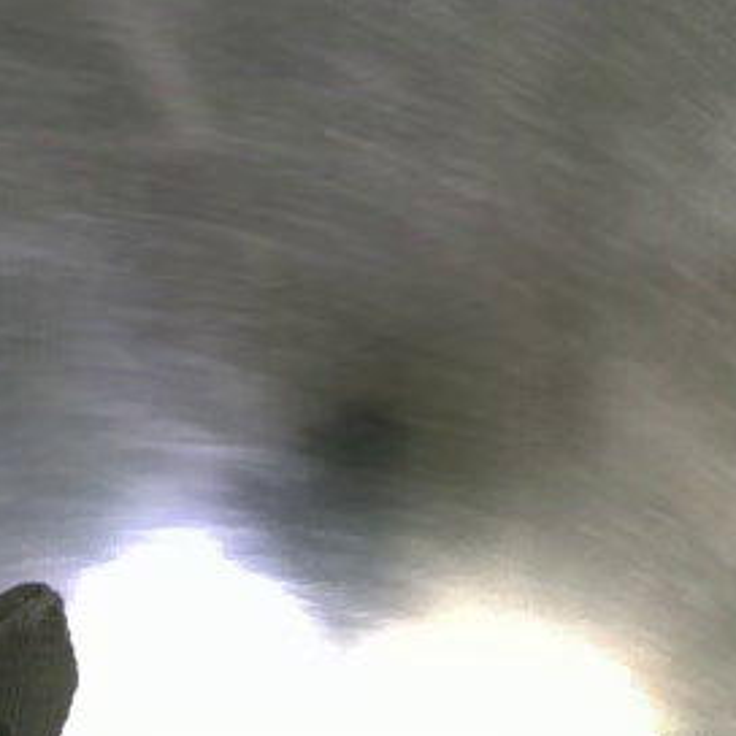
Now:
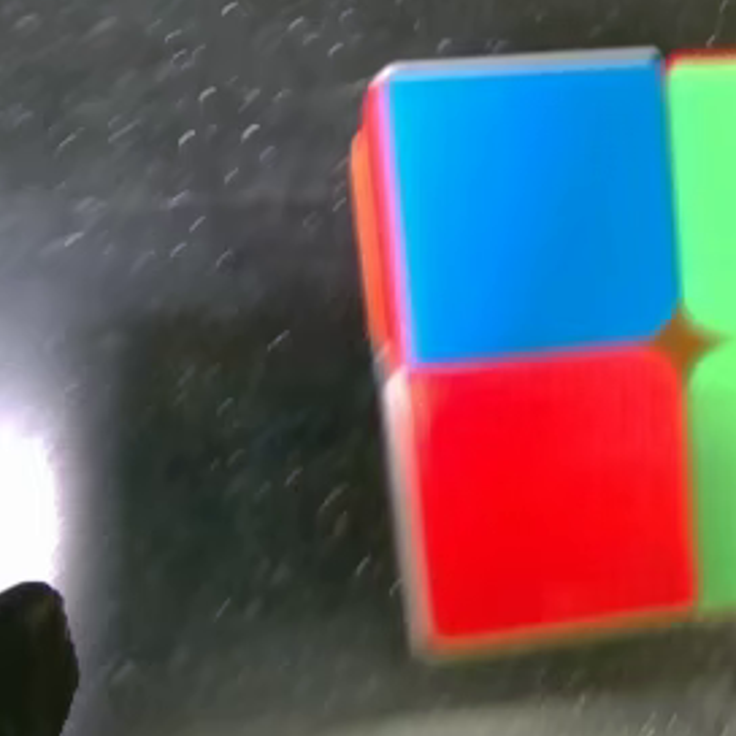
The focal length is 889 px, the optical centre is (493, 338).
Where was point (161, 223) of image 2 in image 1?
out of view
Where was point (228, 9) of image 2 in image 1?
out of view
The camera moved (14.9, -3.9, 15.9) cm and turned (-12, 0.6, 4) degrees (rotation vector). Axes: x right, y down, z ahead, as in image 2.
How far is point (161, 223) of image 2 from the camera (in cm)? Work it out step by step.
Match in image 1: out of view, so can't triangulate
Depth by eye ~ 11.9 cm
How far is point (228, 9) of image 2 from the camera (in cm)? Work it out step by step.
Match in image 1: out of view, so can't triangulate
Depth by eye ~ 11.8 cm
